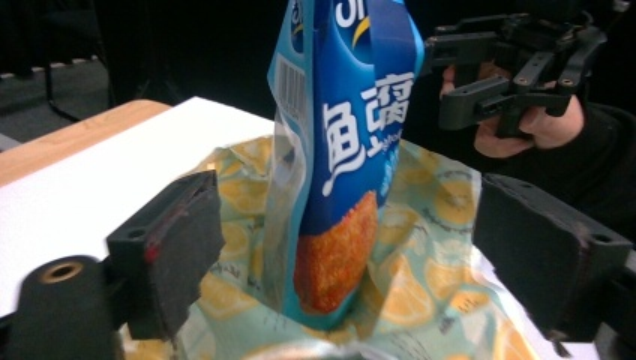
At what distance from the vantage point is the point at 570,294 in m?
0.065

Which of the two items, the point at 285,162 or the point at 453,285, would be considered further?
the point at 453,285

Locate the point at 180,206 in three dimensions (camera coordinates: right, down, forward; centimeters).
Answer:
(-3.2, 0.6, 7.5)

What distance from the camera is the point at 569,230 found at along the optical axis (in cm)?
6.6

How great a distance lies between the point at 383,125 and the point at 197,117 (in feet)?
1.025

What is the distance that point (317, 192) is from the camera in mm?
144

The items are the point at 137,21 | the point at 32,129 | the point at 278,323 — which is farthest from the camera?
the point at 32,129

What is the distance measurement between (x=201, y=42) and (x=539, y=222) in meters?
1.383

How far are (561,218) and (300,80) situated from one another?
0.104 m

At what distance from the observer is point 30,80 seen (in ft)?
5.768

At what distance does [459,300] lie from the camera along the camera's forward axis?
0.173 meters

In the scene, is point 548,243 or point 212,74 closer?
point 548,243

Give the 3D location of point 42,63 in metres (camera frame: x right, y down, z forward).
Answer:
(-1.566, -0.664, 1.837)

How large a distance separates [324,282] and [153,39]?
4.366 feet

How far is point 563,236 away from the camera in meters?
0.067

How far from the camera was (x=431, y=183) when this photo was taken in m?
0.293

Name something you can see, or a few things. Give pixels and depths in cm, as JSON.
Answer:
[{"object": "pouch", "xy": [345, 186], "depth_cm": 16.2}, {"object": "lemon-print bag", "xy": [441, 276], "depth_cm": 22.7}]

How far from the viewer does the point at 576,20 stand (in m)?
0.220
